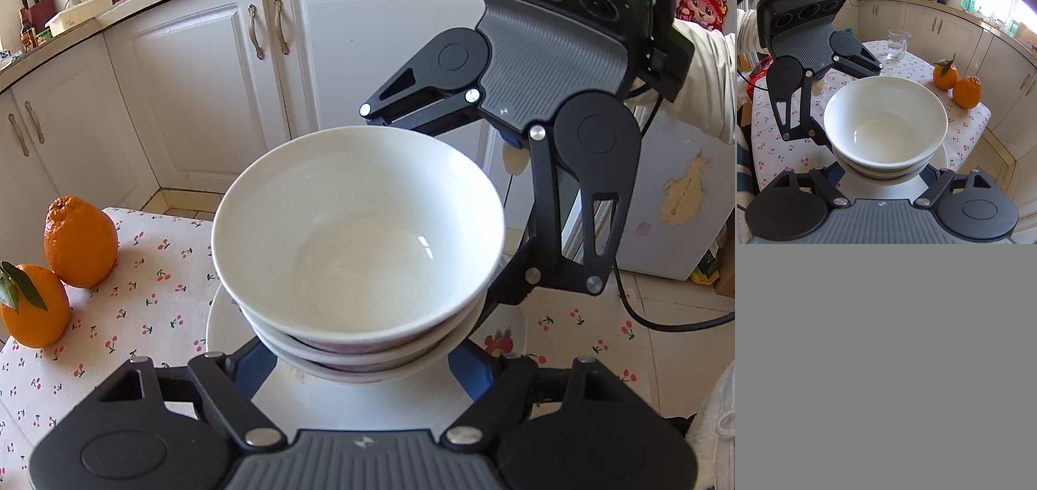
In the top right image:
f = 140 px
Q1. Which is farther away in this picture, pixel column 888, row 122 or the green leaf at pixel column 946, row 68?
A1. The green leaf at pixel column 946, row 68

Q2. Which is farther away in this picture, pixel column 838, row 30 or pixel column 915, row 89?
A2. Pixel column 838, row 30

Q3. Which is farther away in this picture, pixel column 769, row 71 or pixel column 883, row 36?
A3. Pixel column 883, row 36

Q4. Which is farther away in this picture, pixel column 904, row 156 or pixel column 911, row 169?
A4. Pixel column 904, row 156

